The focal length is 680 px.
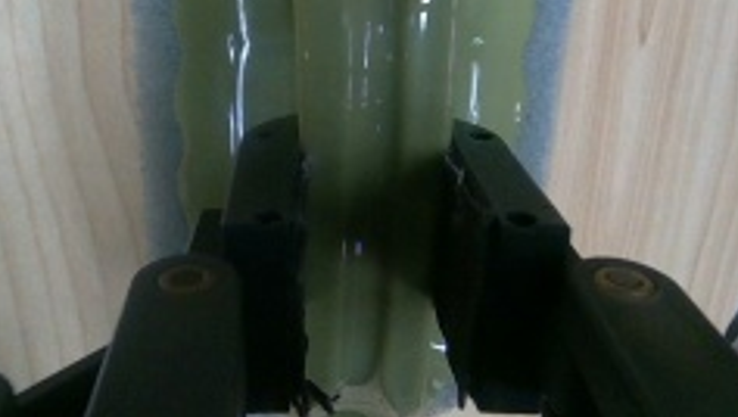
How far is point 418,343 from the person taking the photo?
0.330 feet

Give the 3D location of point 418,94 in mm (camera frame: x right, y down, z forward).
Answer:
(6, -15, 89)

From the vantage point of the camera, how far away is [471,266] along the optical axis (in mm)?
83

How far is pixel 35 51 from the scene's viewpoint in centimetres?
13.7

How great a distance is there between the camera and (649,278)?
77mm

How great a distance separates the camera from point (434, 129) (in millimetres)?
92

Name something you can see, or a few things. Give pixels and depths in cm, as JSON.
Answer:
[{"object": "glossy green scrubber handle", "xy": [362, 7], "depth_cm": 8.4}]

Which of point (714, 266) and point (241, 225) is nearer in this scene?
point (241, 225)

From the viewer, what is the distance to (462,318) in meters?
0.086

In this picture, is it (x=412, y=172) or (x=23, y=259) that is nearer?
(x=412, y=172)

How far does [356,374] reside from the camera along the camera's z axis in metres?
0.101

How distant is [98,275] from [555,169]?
5.75 inches

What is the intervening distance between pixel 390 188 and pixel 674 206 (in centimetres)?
20.5

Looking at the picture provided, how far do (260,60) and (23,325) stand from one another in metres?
0.107

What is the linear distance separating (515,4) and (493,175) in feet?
0.089

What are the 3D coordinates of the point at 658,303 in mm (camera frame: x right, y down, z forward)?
(29, 9, 72)

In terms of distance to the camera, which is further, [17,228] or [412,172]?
[17,228]

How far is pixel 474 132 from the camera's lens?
3.82 inches
